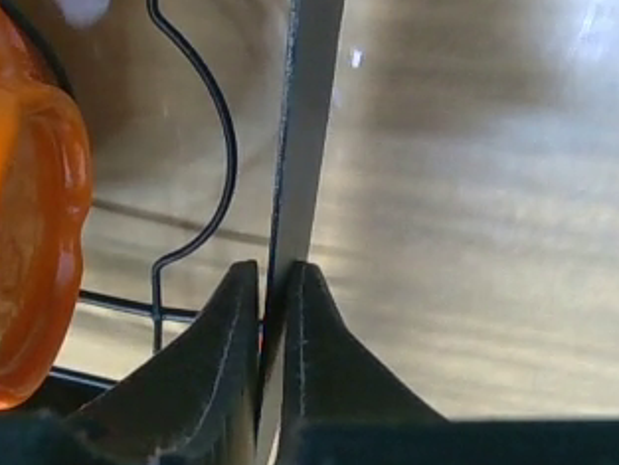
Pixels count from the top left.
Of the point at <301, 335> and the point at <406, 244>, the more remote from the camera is the point at <406, 244>.
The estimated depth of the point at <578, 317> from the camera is 19.2 centimetres.
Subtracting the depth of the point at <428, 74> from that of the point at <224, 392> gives -7.3 centimetres.
